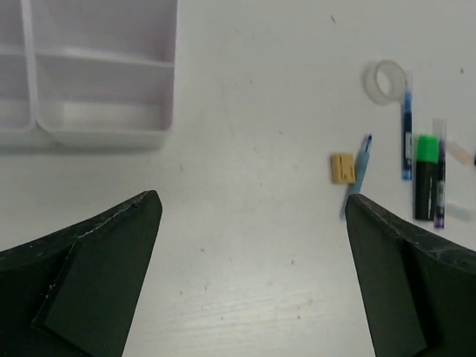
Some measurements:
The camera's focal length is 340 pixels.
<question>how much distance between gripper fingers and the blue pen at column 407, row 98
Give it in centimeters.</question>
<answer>35.0 cm</answer>
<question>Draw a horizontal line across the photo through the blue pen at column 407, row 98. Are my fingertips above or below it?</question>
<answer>below</answer>
